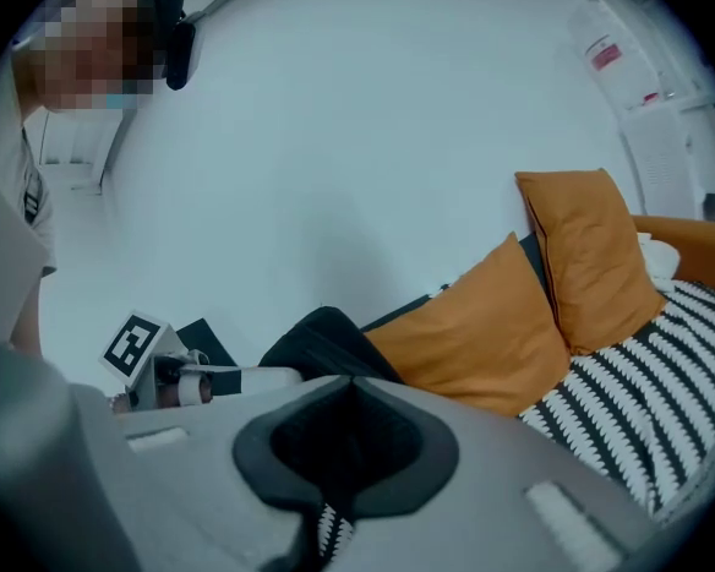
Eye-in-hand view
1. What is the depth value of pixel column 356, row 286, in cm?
~59.8 centimeters
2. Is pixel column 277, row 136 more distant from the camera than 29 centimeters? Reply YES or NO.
YES
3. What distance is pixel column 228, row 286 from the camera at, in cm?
~68.7 centimeters
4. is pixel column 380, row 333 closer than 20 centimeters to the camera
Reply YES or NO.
NO
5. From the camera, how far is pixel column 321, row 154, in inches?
~19.8 inches
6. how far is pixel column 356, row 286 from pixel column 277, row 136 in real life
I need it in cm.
~58.9 centimeters
